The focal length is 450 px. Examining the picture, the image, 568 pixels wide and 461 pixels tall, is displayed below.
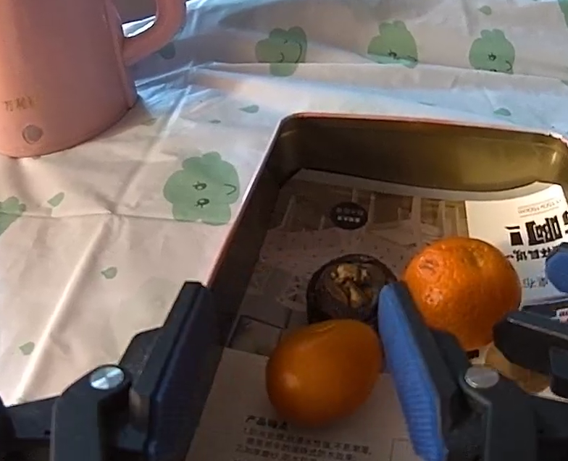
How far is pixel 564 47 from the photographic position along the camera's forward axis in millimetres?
329

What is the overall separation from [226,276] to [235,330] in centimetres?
3.2

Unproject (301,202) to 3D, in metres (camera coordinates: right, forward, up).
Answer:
(0.009, 0.230, 0.015)

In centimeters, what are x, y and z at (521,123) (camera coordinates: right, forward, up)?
(17.2, 28.0, 7.4)

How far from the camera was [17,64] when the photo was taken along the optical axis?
25.6cm

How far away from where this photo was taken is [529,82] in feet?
1.051

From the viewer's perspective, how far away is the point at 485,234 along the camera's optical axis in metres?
0.205

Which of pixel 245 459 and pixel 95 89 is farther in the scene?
pixel 95 89

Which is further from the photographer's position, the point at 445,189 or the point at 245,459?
the point at 445,189

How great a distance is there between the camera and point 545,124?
0.915 ft

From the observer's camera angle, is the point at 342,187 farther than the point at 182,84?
No

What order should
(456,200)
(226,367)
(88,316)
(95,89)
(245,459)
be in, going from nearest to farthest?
(245,459)
(226,367)
(88,316)
(456,200)
(95,89)

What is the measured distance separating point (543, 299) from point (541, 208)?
0.057m

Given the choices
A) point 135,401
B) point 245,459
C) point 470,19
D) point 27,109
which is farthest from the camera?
point 470,19

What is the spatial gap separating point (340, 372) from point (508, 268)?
7.4 centimetres

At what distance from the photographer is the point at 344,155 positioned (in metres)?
0.229

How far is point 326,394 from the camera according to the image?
0.128m

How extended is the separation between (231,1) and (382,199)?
10.34 inches

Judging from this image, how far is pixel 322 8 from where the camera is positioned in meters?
0.358

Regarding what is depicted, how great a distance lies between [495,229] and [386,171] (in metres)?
0.066

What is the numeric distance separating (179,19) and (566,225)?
0.306 metres

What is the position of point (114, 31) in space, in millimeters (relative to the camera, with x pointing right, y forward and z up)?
(-133, 299, 150)

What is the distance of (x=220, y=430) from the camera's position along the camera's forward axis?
0.478 feet
